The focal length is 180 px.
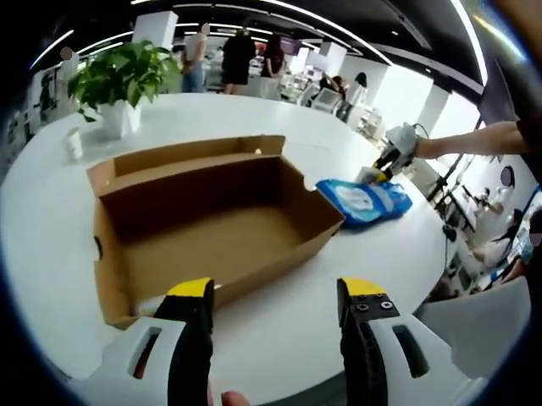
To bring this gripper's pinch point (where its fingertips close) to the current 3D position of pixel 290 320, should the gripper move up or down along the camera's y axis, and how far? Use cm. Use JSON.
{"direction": "down", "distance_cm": 10.2}

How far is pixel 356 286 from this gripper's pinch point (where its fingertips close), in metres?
0.06

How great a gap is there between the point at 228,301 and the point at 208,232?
0.11 meters

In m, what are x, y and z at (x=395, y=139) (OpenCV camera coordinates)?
(0.291, -0.155, 0.354)

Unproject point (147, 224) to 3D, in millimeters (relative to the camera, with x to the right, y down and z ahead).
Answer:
(-191, 33, 214)

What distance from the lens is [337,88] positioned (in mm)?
2313

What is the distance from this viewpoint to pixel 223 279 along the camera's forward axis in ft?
0.69

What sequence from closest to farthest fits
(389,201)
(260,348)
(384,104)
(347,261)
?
(260,348) → (347,261) → (389,201) → (384,104)

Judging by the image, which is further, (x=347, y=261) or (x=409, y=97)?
(x=409, y=97)

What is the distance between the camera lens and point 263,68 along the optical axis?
7.259ft

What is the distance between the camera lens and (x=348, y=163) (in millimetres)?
581

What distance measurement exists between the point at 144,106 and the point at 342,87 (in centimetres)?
282.5

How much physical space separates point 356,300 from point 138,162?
0.39m

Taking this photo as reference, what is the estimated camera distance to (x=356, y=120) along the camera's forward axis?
3628 mm

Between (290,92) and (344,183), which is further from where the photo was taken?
(290,92)

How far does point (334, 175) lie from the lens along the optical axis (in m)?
0.49

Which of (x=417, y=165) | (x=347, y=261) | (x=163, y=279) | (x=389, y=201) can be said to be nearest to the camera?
(x=163, y=279)

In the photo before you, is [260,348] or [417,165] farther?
[417,165]

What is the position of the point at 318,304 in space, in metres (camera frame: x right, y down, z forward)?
(0.057, 0.144, 0.219)

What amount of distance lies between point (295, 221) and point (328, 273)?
10.3 centimetres

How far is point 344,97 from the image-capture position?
2.51 meters

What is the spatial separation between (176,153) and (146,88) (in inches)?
9.22

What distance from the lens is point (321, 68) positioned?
9.727ft

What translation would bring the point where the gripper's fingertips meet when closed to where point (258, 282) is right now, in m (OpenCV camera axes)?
(-0.019, 0.041, 0.066)

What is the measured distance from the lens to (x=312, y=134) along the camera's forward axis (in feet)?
2.23

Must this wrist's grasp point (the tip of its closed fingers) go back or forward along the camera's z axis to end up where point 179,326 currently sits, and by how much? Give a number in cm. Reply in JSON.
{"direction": "back", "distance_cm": 6.8}

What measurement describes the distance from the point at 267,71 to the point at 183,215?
2846 millimetres
